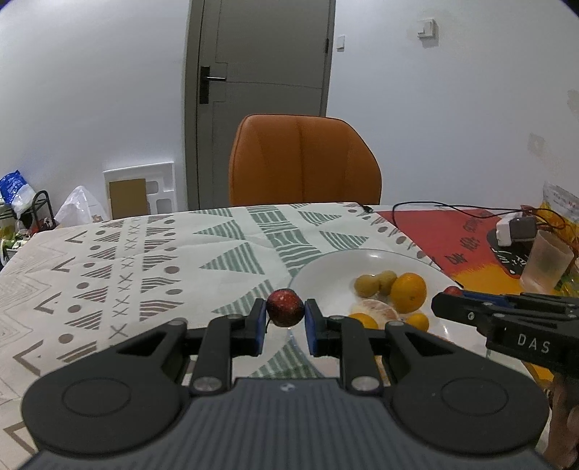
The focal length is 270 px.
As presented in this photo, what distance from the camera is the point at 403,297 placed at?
0.855 ft

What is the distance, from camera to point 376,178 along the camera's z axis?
0.794 m

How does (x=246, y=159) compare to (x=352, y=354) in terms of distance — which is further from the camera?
(x=246, y=159)

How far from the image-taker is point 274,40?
4.278 ft

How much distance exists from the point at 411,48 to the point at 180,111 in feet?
4.174

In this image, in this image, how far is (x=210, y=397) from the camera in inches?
2.11

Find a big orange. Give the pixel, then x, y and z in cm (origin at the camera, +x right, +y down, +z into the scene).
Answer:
(408,292), at (12.7, 5.4, 25.8)

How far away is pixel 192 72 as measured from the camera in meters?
1.264

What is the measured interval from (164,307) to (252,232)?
0.626 ft

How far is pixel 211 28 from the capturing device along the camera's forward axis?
115.4 centimetres

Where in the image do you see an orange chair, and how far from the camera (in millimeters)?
[304, 158], 779 millimeters

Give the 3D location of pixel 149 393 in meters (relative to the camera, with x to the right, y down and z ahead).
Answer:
(-0.033, 0.036, 0.051)

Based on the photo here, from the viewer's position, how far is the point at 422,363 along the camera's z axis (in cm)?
6.3

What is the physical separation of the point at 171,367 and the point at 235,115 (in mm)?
1645

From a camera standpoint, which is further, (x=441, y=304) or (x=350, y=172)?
(x=350, y=172)

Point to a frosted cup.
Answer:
(548, 262)

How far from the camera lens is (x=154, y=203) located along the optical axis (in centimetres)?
153.7

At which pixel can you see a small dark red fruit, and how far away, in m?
(285, 307), 0.134 m

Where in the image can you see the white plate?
[318,274]

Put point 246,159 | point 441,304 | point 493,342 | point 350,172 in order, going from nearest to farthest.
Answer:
point 493,342 → point 441,304 → point 246,159 → point 350,172

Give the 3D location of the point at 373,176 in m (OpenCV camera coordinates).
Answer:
(0.268, -0.203, 0.791)

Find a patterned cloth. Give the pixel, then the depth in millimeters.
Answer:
[145, 260], 326 millimeters

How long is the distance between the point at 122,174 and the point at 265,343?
158.4cm
